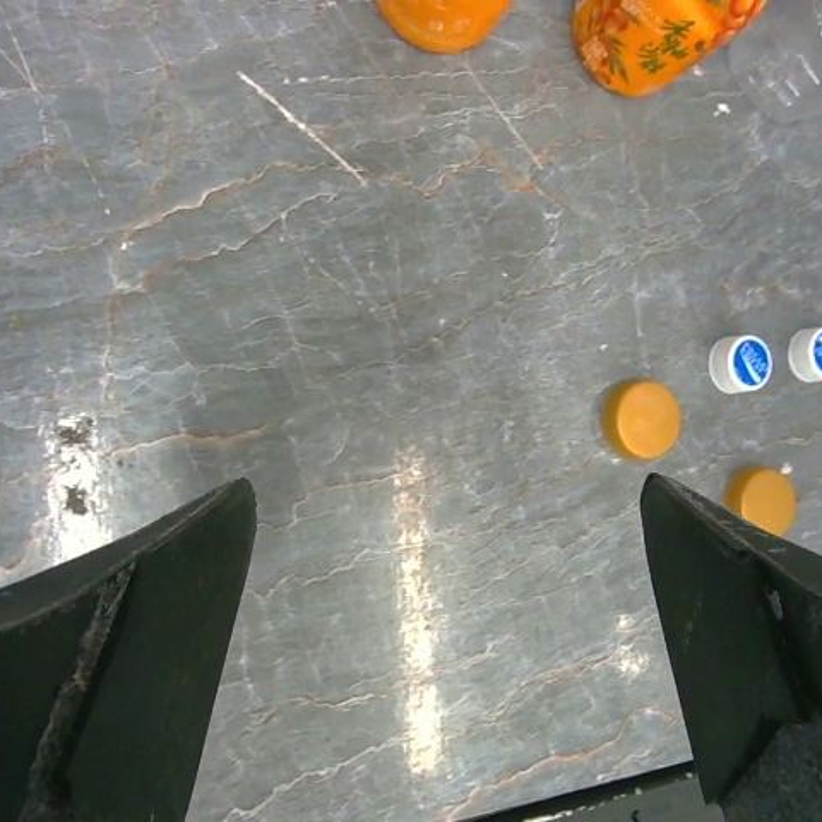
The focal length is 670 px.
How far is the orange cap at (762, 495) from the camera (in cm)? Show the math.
Real size ≈ 4.1 cm
Opposite edges: (731, 478), (795, 514)
Size in the image = √((795 − 731)² + (514 − 478)²) = 73 px
Distance from the camera = focal length × real size ÷ size in the image = 670 × 4.1 ÷ 73 = 37.6 cm
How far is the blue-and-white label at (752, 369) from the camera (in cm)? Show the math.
Real size ≈ 2.4 cm
Opposite edges: (752, 339), (752, 386)
Size in the image = 386 − 339 = 47 px
Distance from the camera = focal length × real size ÷ size in the image = 670 × 2.4 ÷ 47 = 34.2 cm
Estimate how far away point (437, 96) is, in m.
0.307
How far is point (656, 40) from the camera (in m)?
0.296
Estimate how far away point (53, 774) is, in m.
0.076
